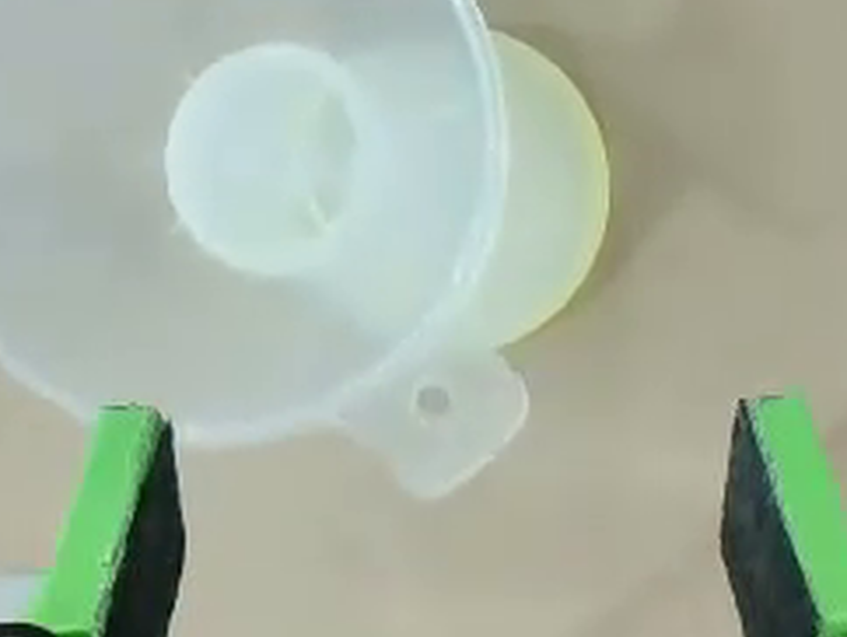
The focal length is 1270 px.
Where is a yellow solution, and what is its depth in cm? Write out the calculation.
Location: (558, 197)
Edge pixels: (523, 336), (560, 69)
Size in the image = √((560 - 523)² + (336 - 69)²) = 270 px
True size ≈ 8.3 cm
Distance = focal length × true size / size in the image = 1270 × 8.3 / 270 = 39.0 cm
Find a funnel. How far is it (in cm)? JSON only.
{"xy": [222, 159], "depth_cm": 25.9}
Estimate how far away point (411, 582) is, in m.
0.409
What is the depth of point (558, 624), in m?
0.395
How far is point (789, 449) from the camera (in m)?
0.136
